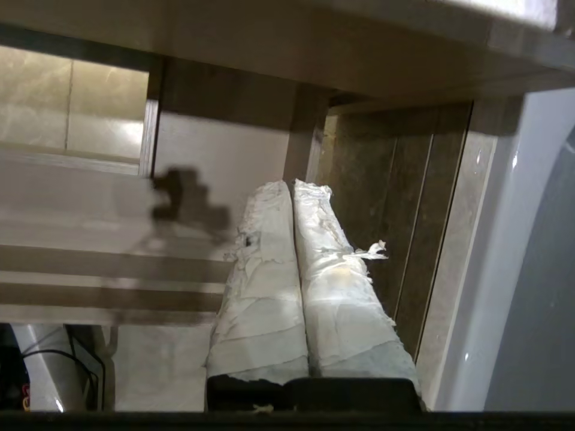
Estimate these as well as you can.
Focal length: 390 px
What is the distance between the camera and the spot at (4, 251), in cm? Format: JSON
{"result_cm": 58.6}
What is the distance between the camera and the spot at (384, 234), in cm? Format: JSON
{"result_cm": 60.8}
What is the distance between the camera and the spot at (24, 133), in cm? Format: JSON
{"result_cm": 78.1}
